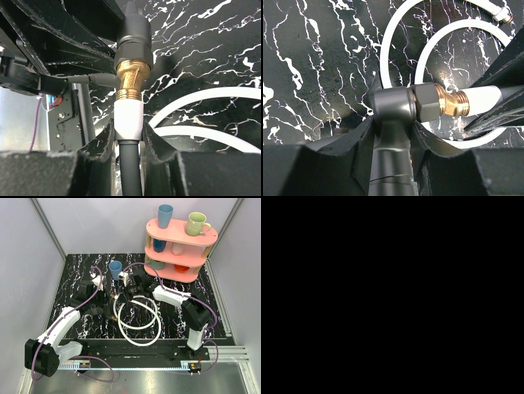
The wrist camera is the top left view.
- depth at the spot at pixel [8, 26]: 0.101 m.
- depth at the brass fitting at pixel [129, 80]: 0.116 m.
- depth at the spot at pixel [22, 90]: 0.328 m.
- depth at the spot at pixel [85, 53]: 0.128 m.
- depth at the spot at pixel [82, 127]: 0.378 m.
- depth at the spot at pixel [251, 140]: 0.208 m.
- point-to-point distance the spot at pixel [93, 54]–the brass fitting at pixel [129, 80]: 0.038 m.
